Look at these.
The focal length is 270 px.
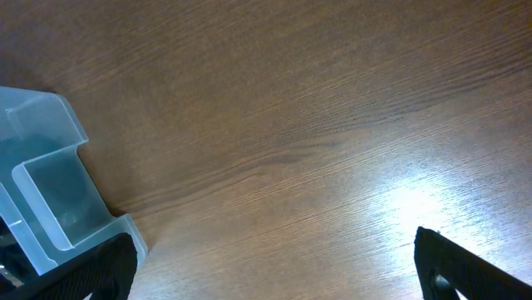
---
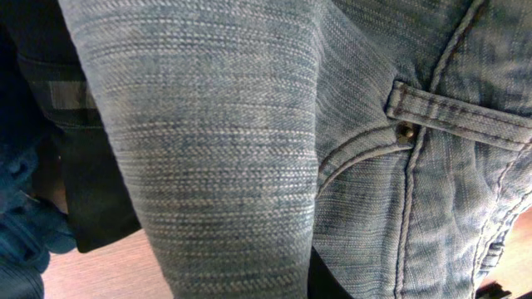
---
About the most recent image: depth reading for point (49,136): 14.1 cm
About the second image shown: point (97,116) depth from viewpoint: 13.3 cm
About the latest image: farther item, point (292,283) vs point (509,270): point (509,270)
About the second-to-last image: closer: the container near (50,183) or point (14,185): point (14,185)
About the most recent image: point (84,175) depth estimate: 14.9 cm
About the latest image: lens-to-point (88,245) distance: 17.2 cm
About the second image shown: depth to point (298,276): 6.9 cm
